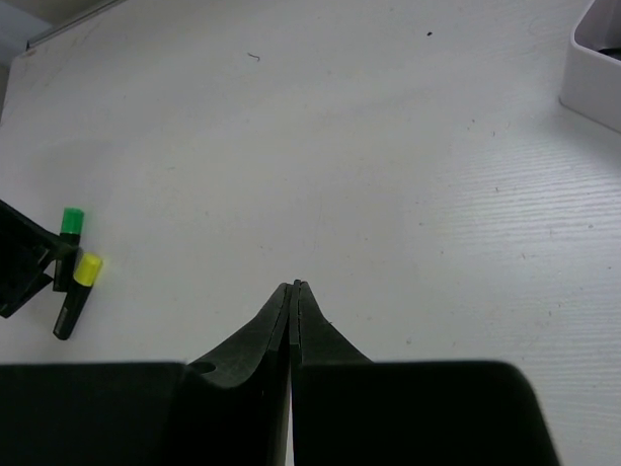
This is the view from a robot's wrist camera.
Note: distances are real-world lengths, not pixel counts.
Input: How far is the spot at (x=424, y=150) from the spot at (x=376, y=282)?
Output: Approximately 11.3 cm
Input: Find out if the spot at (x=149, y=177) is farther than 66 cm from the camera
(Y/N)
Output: N
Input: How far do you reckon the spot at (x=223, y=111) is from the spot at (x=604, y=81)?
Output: Approximately 33.4 cm
